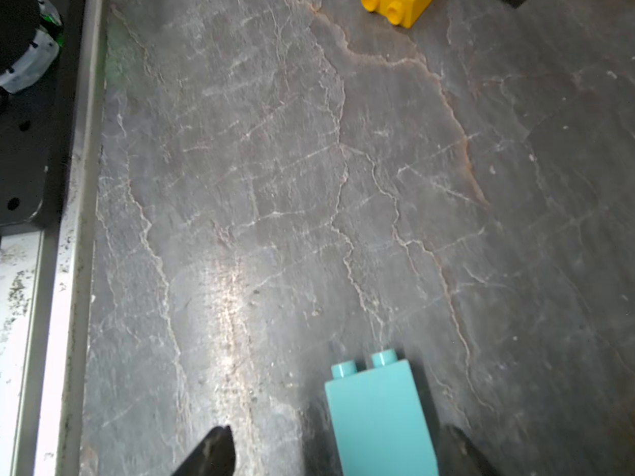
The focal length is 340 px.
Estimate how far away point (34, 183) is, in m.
0.160
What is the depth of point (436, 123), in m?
0.165
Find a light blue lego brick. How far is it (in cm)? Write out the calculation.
Pixel: (386, 452)
Edges: (336, 440), (424, 416)
Apparent span = √((424 - 336)² + (440 - 416)²) = 91 px
Actual span ≈ 3.1 cm
Depth = focal length × actual span / apparent span = 340 × 3.1 / 91 = 11.6 cm
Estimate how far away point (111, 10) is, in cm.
20.4
